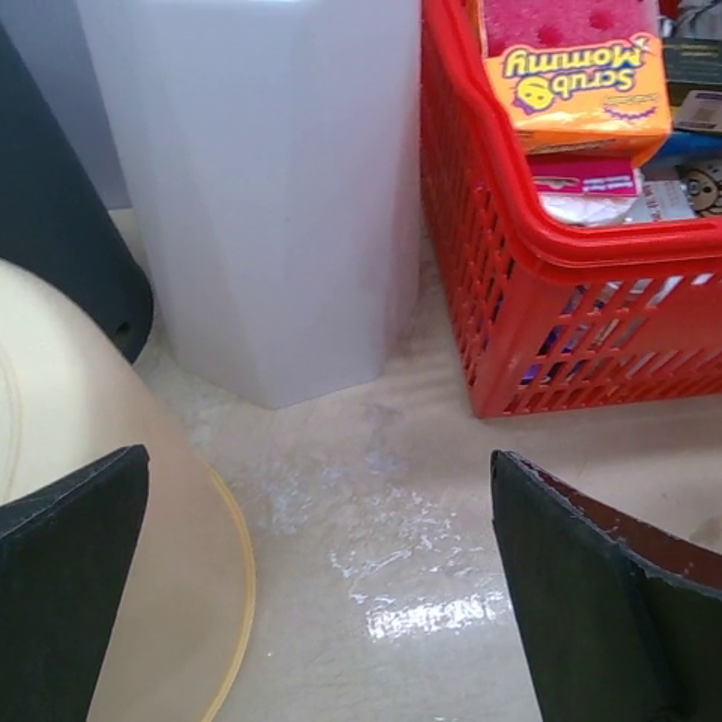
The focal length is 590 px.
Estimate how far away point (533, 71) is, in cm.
32.6
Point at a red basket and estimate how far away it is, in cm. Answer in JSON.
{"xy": [572, 316], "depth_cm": 29.6}
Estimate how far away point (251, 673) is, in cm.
36.2
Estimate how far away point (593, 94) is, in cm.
32.3
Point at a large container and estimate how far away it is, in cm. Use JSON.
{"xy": [265, 113], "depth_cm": 25.5}
